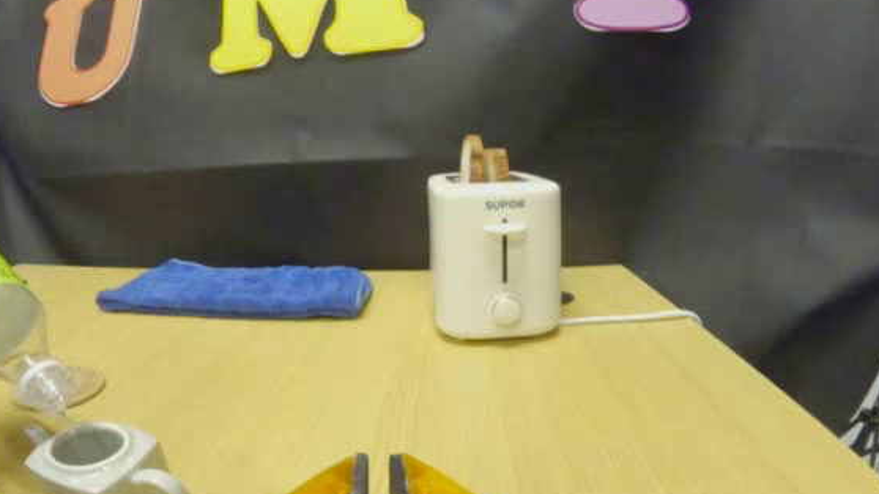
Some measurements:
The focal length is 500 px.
1. With the gripper opened to 0.054 m, will the white toaster fit between the fingers? (Y/N)
N.
2. What's the depth of the blue cloth in this frame in m?
Along the camera's viewing axis, the blue cloth is 0.618 m out.
